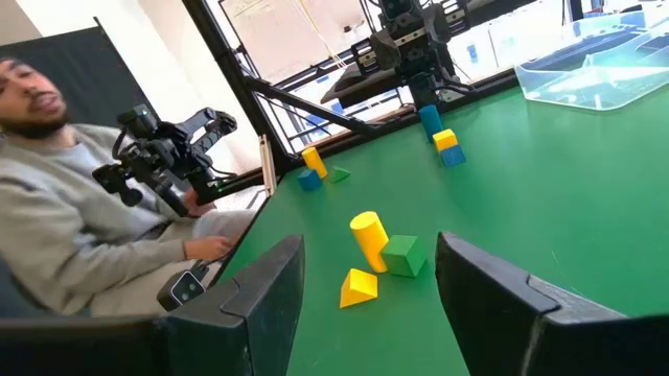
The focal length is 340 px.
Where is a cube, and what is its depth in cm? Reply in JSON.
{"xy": [402, 254], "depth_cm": 32.6}
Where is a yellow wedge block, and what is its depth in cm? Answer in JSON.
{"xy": [361, 282], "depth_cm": 33.9}
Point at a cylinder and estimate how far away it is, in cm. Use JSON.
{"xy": [368, 230], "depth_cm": 34.1}
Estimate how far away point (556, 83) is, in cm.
51.0
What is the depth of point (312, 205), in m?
0.592
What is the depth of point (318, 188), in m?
0.647
